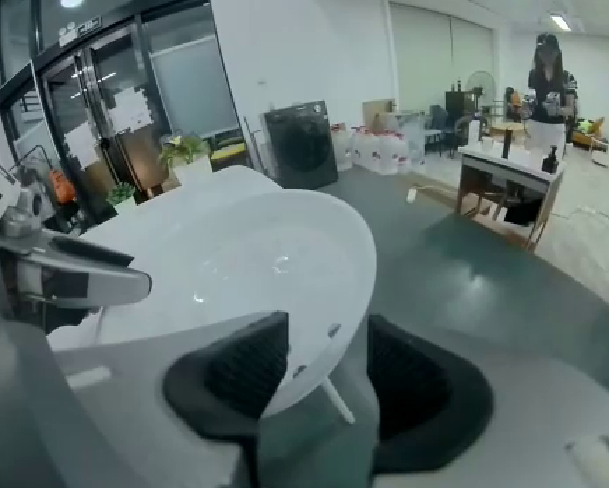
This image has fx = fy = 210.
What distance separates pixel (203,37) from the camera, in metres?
1.717 metres
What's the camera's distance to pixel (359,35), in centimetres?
189.5 centimetres
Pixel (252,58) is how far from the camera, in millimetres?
1839 millimetres
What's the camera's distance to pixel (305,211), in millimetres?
170 millimetres
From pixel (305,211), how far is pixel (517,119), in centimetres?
668.3 centimetres
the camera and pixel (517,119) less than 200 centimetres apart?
No
